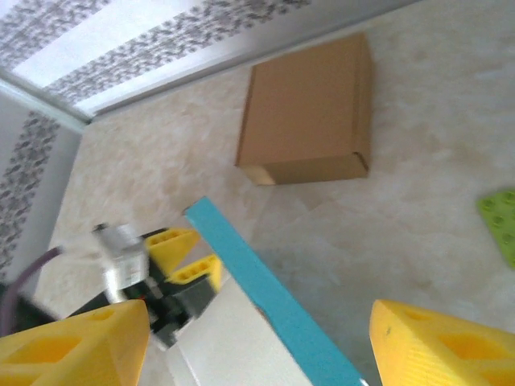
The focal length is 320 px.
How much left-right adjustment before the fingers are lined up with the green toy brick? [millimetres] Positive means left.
-207
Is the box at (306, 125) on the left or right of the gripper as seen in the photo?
right
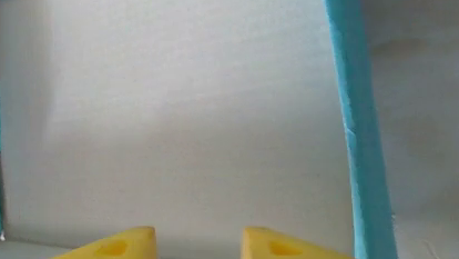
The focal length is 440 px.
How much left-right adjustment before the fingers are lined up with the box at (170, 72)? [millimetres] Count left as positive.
+11
